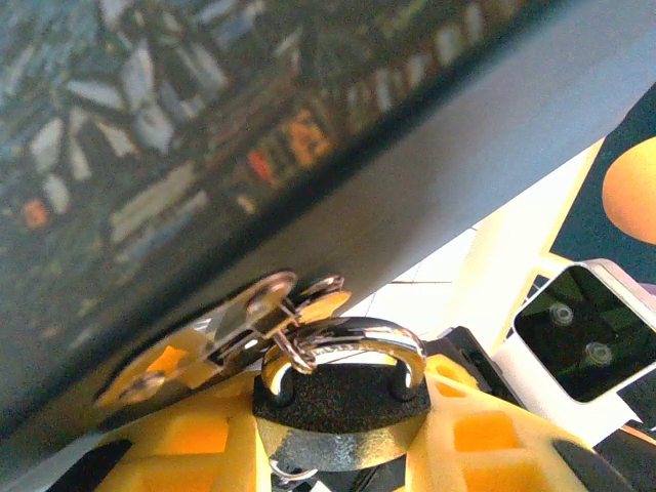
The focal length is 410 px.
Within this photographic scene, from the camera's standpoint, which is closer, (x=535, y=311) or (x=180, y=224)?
(x=180, y=224)

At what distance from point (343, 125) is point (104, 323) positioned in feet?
0.110

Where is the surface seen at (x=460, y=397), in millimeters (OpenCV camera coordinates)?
(26, 28, 77)

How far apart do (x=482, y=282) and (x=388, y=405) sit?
0.724m

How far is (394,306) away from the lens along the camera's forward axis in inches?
21.42

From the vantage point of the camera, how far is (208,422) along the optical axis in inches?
2.70

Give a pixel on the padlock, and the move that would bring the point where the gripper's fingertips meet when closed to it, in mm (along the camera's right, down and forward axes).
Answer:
(343, 406), offset (2, -7, -25)

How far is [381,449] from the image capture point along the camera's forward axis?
61 mm

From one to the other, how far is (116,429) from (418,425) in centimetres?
5.1

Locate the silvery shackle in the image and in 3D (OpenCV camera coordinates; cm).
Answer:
(354,338), at (0.4, 1.4, 6.1)

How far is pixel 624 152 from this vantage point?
651 mm

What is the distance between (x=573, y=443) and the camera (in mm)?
61

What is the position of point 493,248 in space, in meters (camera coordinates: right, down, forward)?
(0.305, 0.000, 0.736)

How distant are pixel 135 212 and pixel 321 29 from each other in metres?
0.025

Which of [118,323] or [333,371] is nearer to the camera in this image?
[118,323]

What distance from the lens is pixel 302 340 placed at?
0.063 metres

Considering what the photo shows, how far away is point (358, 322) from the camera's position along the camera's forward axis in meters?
0.063

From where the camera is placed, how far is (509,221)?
2.380 feet

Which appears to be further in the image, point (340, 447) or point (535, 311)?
point (535, 311)
